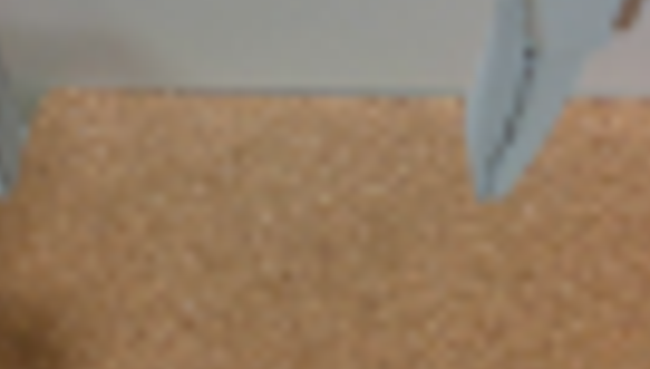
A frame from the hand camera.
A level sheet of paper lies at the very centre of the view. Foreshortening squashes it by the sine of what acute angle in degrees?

53 degrees.

